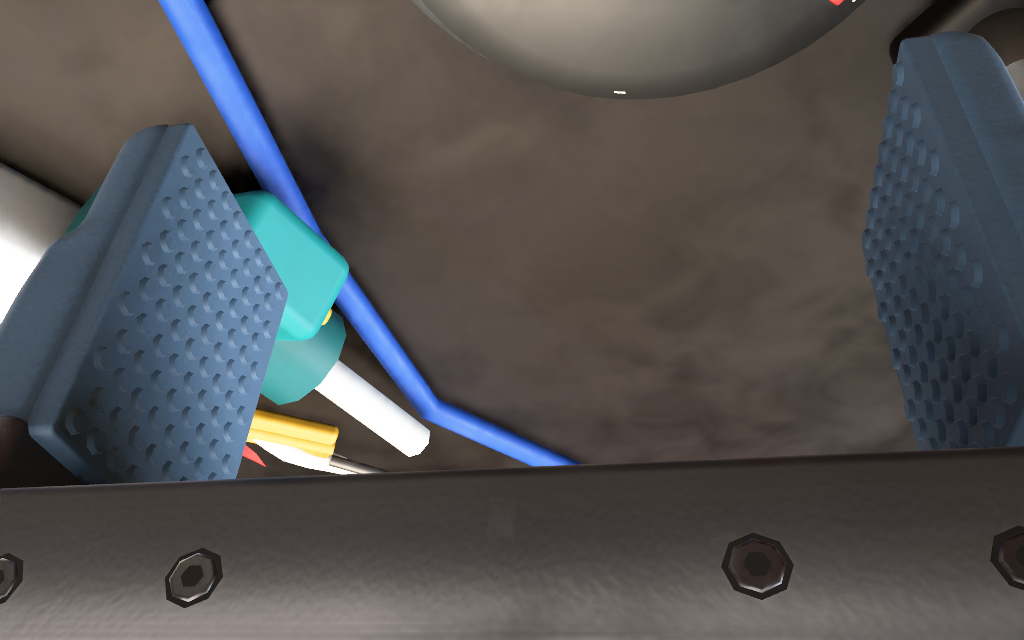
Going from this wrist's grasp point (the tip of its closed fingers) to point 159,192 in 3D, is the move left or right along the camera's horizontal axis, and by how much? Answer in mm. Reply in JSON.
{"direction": "left", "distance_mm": 51}

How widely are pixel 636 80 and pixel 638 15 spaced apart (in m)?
0.027

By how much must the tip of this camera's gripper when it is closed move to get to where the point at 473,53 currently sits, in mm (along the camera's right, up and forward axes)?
(-20, 89, 225)

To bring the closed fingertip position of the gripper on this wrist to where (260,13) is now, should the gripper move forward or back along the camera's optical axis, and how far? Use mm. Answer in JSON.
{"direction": "forward", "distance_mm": 216}

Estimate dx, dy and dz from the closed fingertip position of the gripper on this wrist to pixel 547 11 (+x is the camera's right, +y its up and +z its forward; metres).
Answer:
(0.008, 0.085, 0.166)

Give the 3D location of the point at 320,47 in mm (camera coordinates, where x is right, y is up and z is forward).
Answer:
(-79, 112, 357)

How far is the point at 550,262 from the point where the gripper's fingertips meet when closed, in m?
0.321

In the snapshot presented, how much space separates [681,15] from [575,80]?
45mm

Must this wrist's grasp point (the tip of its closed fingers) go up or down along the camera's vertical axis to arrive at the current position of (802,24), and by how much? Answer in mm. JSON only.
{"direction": "up", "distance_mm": 81}

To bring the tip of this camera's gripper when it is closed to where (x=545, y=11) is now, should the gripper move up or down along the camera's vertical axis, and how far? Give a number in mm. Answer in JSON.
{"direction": "up", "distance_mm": 85}

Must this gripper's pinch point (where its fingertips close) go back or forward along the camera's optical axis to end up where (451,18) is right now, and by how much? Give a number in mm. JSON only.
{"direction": "forward", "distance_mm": 173}

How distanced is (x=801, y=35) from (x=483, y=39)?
0.111m

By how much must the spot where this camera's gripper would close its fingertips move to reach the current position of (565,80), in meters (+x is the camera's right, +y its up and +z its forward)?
(0.015, 0.068, 0.190)

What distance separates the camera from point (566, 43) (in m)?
0.305

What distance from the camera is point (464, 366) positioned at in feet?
1.725

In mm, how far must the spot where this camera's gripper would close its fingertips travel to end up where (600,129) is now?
262

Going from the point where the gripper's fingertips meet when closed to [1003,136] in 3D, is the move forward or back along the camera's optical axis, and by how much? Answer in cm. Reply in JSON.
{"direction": "back", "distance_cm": 3.8}

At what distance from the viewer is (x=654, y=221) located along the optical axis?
1.388 ft

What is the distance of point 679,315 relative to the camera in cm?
47.8

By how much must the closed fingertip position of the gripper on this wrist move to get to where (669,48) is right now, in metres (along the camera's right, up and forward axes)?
(0.051, 0.075, 0.174)
